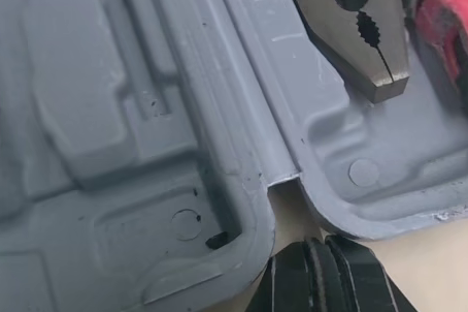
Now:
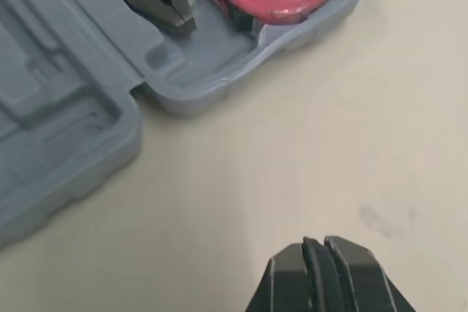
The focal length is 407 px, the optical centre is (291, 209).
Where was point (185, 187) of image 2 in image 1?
hidden
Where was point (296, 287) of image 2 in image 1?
on the gripper
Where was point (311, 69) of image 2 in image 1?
hidden
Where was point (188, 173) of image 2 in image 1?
hidden
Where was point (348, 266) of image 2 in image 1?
on the gripper
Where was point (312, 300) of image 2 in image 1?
on the gripper
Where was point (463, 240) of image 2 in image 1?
out of view
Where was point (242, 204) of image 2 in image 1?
out of view
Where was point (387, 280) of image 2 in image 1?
on the gripper
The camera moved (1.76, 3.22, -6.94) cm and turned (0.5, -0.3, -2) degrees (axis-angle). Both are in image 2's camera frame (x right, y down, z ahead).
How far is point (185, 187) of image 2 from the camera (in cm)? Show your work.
Same point in image 1: hidden, so can't triangulate
Depth ≈ 17.3 cm
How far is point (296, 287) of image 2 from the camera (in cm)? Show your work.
Same point in image 1: it moves with the camera, so can't triangulate
Depth ≈ 7.1 cm
